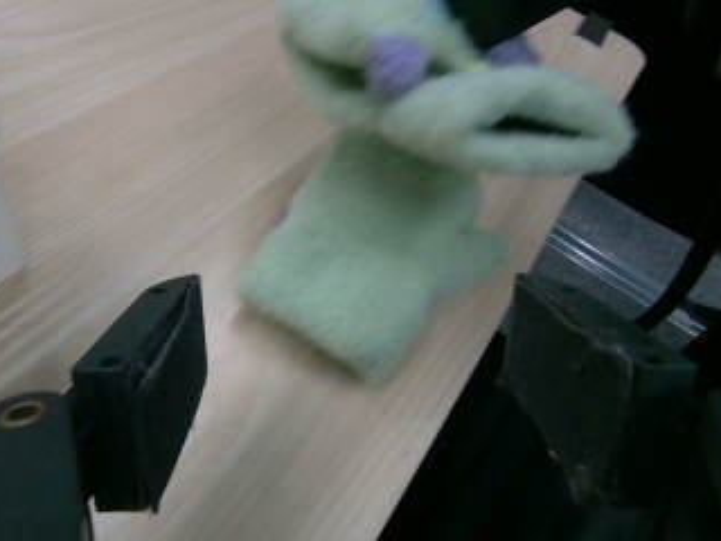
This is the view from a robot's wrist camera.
What's the camera depth reading for point <634, 73>?
Answer:
About 13.9 inches
Please identify which of point <341, 269> and point <451, 296> is nearest the camera.
Answer:
Point <341, 269>
Determine the distance from point <12, 307> to point <341, 269>.
Answer:
About 4.1 inches
Is point <75, 84> at a shallower depth than point <501, 93>? Write 1 for yes and 0 for no.
Answer:
0
Give me the depth of point <12, 307>.
Answer:
About 5.6 inches
How far off is point <354, 224> from whoever took this picture?
Answer:
About 6.7 inches
How far apart, point to point, are point <451, 296> and point <75, 84>?
Answer:
About 7.4 inches
I'd like to know the distance between point <354, 224> and point <634, 73>.
Answer:
About 11.5 inches
